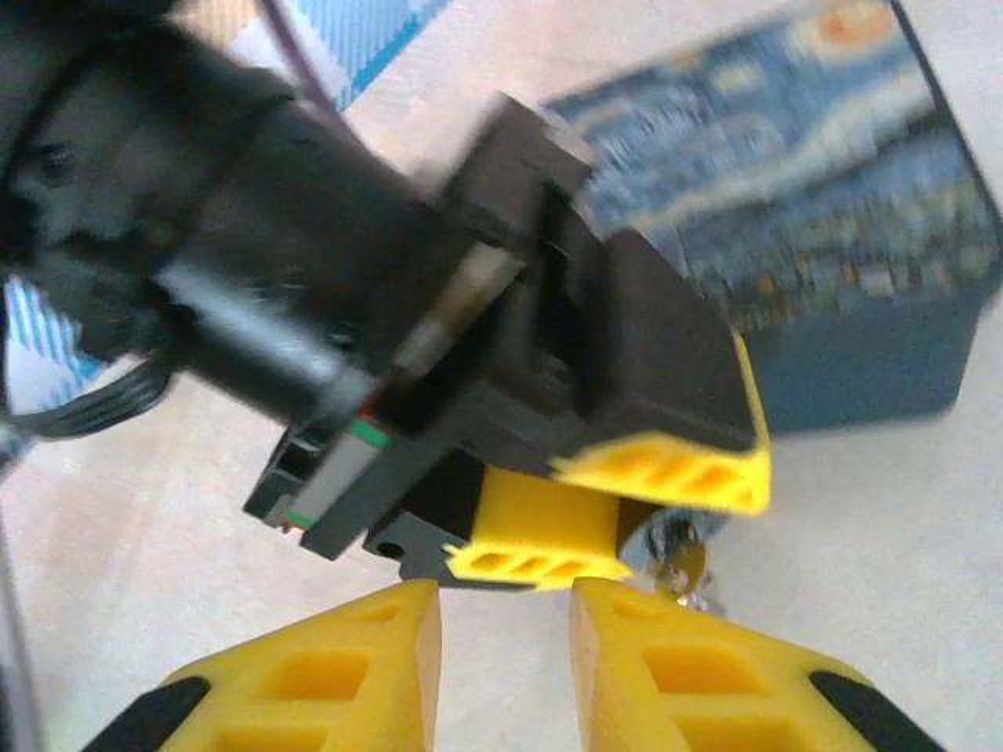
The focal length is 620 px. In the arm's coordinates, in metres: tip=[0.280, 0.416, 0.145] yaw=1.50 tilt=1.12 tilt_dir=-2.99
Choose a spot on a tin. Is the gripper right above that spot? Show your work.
Tin: at (815, 204)
Spot straight below the gripper: (677, 710)
Gap right in the picture ≈ 0.073 m
Gap up in the picture ≈ 0.112 m
Picture right, in the arm's axes = (cos(yaw), sin(yaw)) = (cos(1.50), sin(1.50)) = (0.071, 0.997)
Picture up, in the arm's axes = (-sin(yaw), cos(yaw)) = (-0.997, 0.071)
Move = gap right * picture right + gap up * picture up = 0.073 * (0.071, 0.997) + 0.112 * (-0.997, 0.071) = (-0.106, 0.081) m
Goal = tip + move = (0.280, 0.416) + (-0.106, 0.081) = (0.174, 0.497) m
Length of the move = sqrt((-0.106)^2 + 0.081^2) = 0.133 m
Lined up (within 0.02 m)? 0.133 >= 0.02, so no
